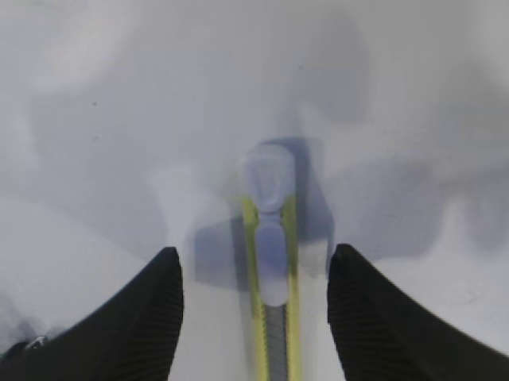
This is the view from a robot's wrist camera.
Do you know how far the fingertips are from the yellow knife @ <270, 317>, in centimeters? 2.0 centimeters
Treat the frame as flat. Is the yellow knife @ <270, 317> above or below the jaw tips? below
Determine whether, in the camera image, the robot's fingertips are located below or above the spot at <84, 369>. above
